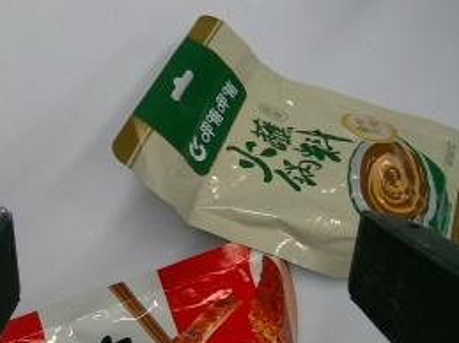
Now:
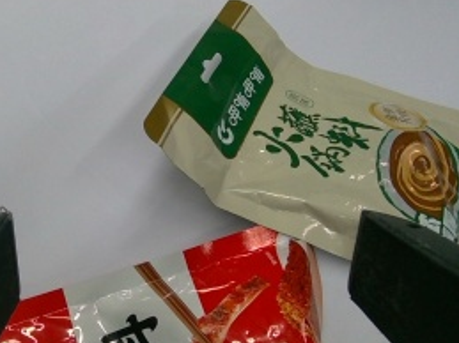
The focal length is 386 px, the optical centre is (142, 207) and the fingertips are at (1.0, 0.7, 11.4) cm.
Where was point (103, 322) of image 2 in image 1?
out of view
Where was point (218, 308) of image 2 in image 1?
[192, 328]
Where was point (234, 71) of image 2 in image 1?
[206, 87]
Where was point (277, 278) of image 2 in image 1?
[249, 295]
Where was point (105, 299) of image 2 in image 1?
[80, 321]
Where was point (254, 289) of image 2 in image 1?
[227, 307]
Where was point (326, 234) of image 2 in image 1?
[299, 249]
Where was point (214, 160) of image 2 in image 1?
[186, 178]
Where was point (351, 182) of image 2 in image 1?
[323, 196]
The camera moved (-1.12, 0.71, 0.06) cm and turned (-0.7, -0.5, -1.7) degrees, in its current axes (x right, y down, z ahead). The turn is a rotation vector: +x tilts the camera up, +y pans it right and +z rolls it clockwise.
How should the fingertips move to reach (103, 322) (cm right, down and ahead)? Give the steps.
In image 1: out of view, so can't triangulate
Depth ≈ 17.1 cm
Right of the camera = (x - centre x) · depth / focal length = (103 - 142) · 17.1 / 386 = -1.7 cm
Down from the camera = (y - centre y) · depth / focal length = (322 - 207) · 17.1 / 386 = 5.1 cm
From the fingertips = (right, down, depth) - fingertips = (-1.7, 5.1, 17.1) - (1.0, 0.7, 11.4) = (-2.7, 4.4, 5.7) cm
Would the fingertips close on that exact spot? no
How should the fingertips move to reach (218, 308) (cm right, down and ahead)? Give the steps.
In image 1: (192, 328)
Lens distortion: small
Without the rotation = (192, 328) rotated by (0.7, 0.5, 1.7) degrees = (192, 324)
Disparity in x = 192 - 218 = -26 px
Pixels from centre = 192 - 142 = 50 px
Depth = (focal length · move right - pixels from centre · move ahead) / disparity = (386 · (-1.12) - 50 · 0.06) / (-26) = (-432.32 - 3) / (-26) = -435.32 / (-26) = 16.7 cm
Right of the camera = (x - centre x) · depth / focal length = (218 - 142) · 16.7 / 386 = 3.3 cm
Down from the camera = (y - centre y) · depth / focal length = (308 - 207) · 16.7 / 386 = 4.4 cm
From the fingertips = (right, down, depth) - fingertips = (3.3, 4.4, 16.7) - (1.0, 0.7, 11.4) = (2.3, 3.7, 5.3) cm
Would the fingertips close on that exact spot? no
